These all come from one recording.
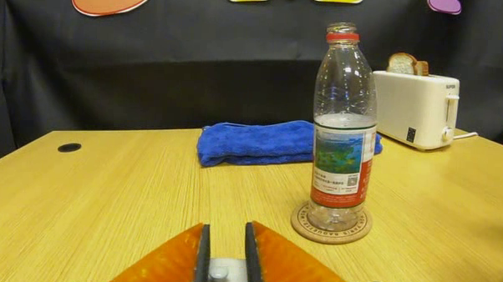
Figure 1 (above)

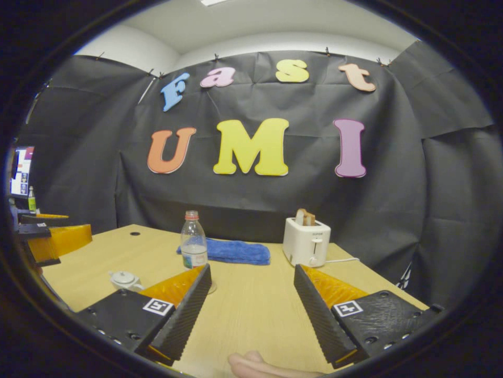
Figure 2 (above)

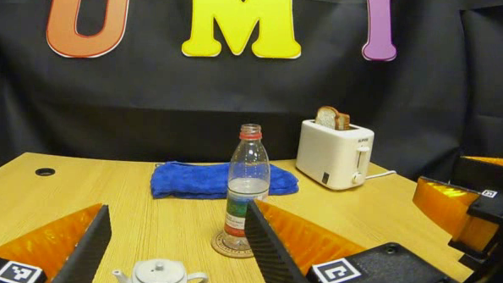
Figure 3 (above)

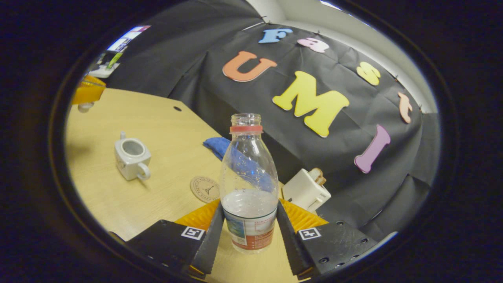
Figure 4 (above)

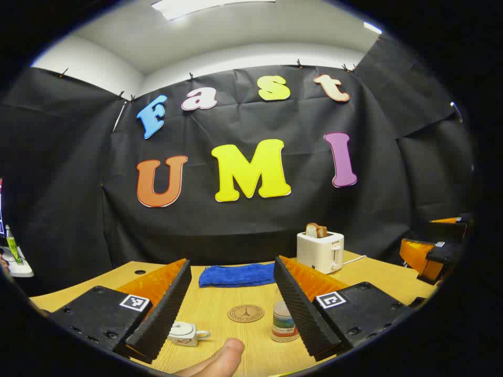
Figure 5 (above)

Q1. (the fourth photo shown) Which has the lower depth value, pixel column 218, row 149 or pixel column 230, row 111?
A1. pixel column 218, row 149

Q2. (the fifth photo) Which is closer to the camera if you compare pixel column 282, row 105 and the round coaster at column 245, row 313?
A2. round coaster at column 245, row 313

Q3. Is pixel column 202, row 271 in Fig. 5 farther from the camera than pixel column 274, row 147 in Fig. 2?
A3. No.

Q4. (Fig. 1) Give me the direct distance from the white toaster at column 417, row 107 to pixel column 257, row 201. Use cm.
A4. 35

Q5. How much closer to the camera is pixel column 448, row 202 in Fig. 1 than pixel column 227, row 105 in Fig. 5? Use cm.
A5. 54

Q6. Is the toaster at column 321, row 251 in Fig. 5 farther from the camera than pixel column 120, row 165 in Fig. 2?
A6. No.

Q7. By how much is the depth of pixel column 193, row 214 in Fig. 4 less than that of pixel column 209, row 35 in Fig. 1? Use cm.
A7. 48

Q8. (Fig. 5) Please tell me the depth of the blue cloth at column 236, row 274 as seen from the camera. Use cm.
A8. 53

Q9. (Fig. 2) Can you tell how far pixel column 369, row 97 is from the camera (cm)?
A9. 61

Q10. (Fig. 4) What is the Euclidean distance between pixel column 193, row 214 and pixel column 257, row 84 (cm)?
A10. 81

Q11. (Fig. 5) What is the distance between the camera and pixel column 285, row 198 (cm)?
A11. 74

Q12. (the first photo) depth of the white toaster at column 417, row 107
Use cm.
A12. 42

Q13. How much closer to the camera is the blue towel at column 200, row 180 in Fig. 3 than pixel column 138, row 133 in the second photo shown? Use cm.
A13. 49

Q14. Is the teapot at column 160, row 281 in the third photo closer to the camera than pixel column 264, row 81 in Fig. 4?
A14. Yes.

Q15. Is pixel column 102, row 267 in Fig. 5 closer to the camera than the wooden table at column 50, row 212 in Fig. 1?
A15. No.

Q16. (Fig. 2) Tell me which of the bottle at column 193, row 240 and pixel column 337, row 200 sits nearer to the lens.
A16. bottle at column 193, row 240

